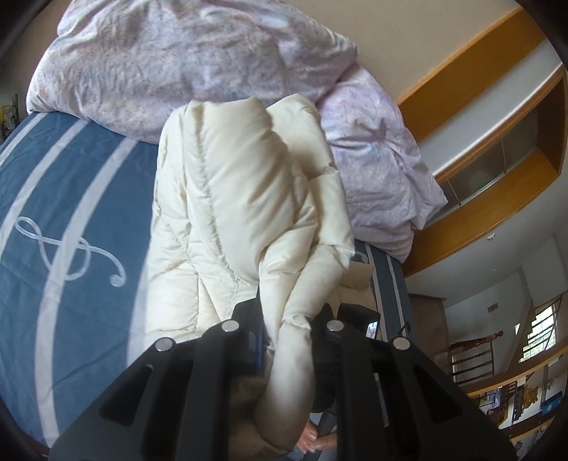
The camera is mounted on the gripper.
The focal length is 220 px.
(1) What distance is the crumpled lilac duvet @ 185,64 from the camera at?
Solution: 250 millimeters
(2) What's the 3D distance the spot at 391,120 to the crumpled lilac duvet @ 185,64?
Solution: 406 millimeters
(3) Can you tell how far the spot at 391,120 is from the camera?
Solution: 369 millimeters
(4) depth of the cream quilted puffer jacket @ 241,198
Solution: 100 millimeters
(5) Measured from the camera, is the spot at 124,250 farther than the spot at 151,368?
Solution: yes
